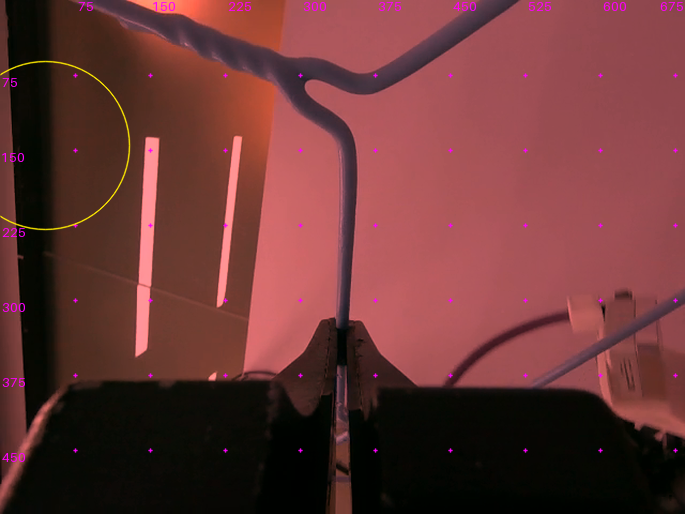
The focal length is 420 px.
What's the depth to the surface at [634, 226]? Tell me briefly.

I'd say 0.681 metres.

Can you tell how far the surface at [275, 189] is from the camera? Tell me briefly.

I'd estimate 0.827 metres.

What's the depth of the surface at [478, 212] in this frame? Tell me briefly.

About 0.742 metres from the camera.

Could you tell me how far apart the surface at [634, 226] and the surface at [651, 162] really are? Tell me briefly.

That's roughly 0.105 metres.

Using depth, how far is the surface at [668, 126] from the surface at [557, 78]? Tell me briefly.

About 0.184 metres, straight-line.

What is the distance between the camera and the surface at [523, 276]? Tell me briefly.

It's about 0.750 metres away.

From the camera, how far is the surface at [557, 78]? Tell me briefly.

Approximately 0.658 metres.

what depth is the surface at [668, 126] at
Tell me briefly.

I'd estimate 0.632 metres.

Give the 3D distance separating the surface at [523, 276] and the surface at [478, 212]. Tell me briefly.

They're about 0.144 metres apart.

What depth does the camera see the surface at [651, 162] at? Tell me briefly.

The camera is 0.651 metres from the surface at [651, 162].

